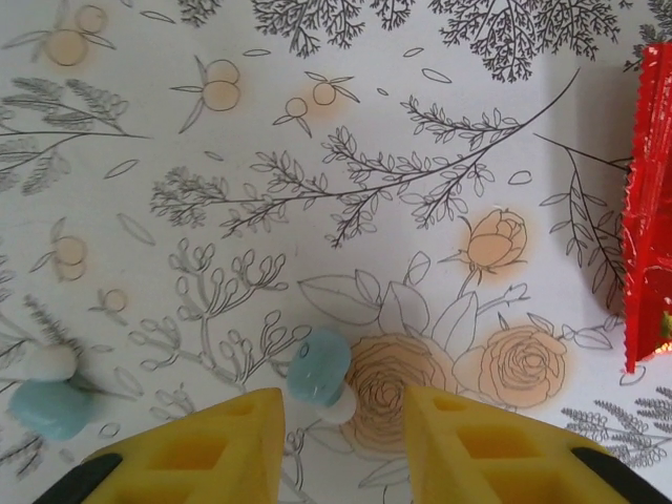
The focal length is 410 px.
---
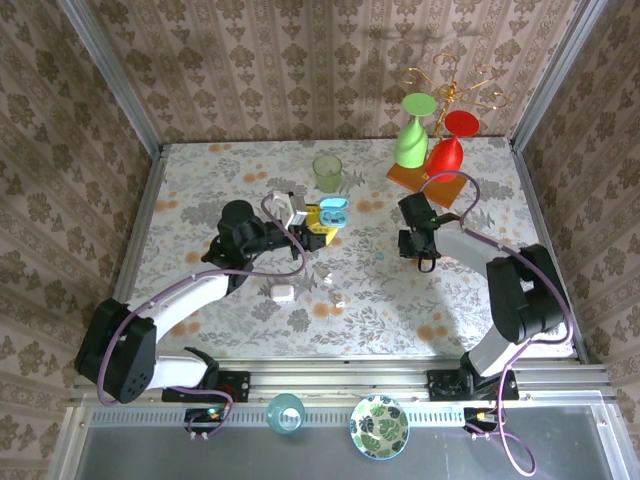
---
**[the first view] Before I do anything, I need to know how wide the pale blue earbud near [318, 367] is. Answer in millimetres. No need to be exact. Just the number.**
16

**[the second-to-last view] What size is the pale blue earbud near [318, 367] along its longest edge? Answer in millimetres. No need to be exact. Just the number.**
26

